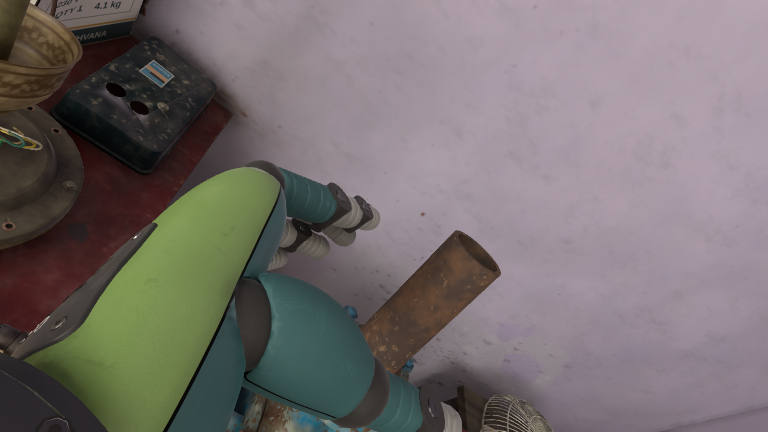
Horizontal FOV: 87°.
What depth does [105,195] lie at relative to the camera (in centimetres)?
55.0

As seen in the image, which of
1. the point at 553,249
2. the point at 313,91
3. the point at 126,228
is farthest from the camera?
the point at 553,249

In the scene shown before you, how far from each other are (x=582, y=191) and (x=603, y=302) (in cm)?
43.2

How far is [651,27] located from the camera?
686 mm

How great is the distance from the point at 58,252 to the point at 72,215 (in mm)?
54

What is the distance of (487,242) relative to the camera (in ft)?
3.399

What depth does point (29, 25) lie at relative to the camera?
0.383 meters

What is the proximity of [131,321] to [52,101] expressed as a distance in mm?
665

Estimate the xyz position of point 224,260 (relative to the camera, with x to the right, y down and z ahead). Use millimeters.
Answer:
(-37, 10, 94)

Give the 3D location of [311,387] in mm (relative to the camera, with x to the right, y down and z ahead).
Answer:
(-18, 43, 101)

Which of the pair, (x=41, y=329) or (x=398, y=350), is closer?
(x=41, y=329)

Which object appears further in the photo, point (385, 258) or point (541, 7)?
point (385, 258)

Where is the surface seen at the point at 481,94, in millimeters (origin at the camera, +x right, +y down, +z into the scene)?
(187, -233, 781)

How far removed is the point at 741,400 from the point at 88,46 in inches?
85.70

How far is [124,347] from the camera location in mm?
70

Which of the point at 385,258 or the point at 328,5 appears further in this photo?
the point at 385,258

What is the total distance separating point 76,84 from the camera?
552 mm

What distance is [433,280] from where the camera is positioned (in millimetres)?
314

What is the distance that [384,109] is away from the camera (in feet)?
2.667

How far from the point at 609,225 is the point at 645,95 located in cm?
33.1

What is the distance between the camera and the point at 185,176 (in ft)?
2.178

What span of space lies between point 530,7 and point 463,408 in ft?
3.604

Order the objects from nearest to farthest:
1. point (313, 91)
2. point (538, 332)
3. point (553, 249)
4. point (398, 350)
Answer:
1. point (398, 350)
2. point (313, 91)
3. point (553, 249)
4. point (538, 332)
